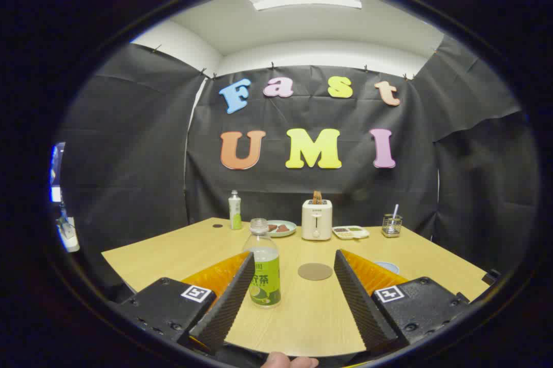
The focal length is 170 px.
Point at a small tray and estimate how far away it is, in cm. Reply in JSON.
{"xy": [350, 232], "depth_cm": 67.7}
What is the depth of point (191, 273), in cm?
29.2
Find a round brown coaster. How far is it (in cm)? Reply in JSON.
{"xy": [315, 272], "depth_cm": 37.6}
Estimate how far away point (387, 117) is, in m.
0.928
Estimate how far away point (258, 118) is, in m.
0.998
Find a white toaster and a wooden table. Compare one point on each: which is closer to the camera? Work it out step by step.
White toaster: pixel (316, 219), depth ≈ 63.3 cm
Wooden table: pixel (170, 253), depth ≈ 36.1 cm
Depths: 36.1 < 63.3
Closer to the camera: wooden table
